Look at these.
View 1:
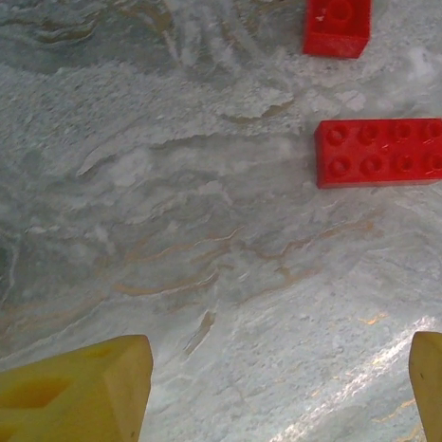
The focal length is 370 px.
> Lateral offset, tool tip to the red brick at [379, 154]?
Right: 5.0 centimetres
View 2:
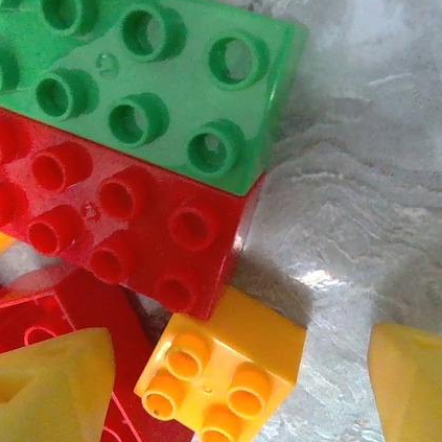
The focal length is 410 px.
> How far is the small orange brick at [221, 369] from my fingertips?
Approximately 0.7 centimetres
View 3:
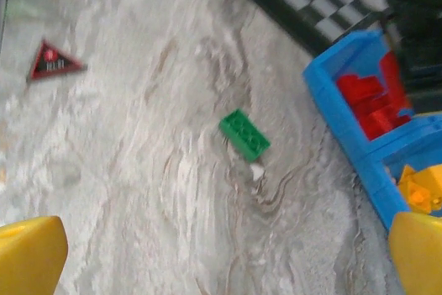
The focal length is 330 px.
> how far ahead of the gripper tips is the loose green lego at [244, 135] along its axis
Approximately 29.4 centimetres
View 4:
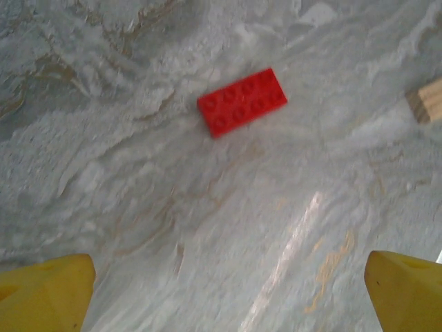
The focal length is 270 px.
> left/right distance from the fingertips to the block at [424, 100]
Right: 17.0 centimetres
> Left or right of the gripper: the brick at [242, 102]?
Right
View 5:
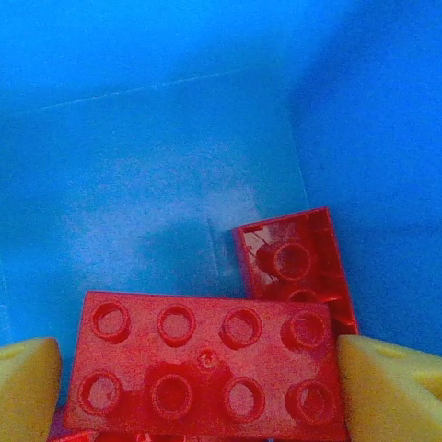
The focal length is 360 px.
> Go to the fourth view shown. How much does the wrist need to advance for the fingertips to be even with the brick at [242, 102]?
Approximately 13.8 centimetres
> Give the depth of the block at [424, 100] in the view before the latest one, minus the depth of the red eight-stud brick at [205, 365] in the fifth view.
14.7 centimetres
